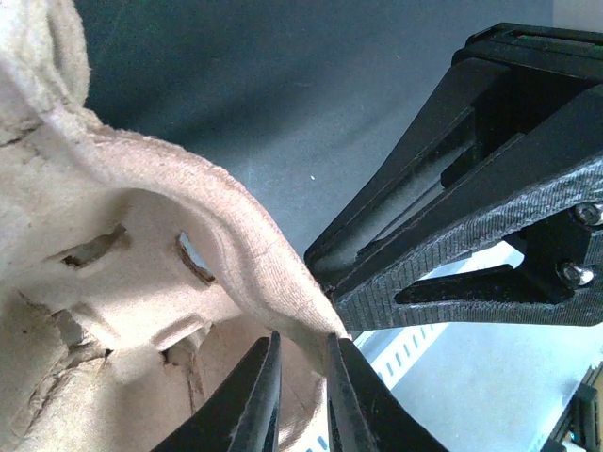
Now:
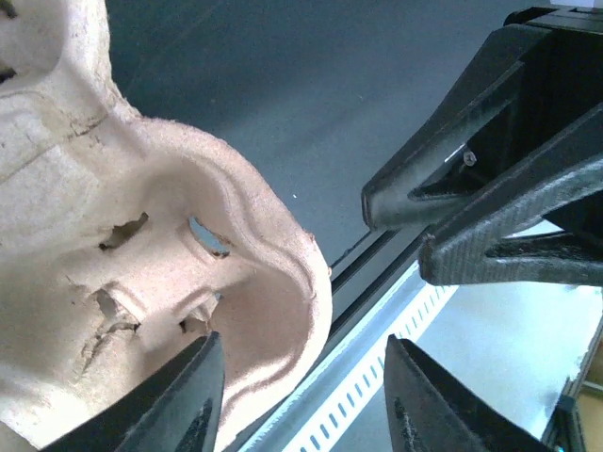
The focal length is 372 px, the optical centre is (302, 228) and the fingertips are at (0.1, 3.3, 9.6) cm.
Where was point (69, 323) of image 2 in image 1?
[15, 362]
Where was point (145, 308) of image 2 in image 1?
[118, 335]
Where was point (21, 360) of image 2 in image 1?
out of view
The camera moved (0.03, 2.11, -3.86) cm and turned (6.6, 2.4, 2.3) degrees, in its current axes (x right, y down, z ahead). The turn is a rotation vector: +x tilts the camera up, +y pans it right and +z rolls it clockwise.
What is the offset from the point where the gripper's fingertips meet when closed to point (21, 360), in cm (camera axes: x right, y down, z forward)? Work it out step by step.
Match in image 1: out of view, so can't triangulate
Depth ~ 11.0 cm
Right of the camera ~ -8.5 cm
Down from the camera ~ 3.9 cm
Offset = (right, down, depth) - fingertips = (-8.5, 3.9, 11.0) - (0.1, 3.3, 9.6) = (-8.6, 0.6, 1.4) cm
Between the fingers? no
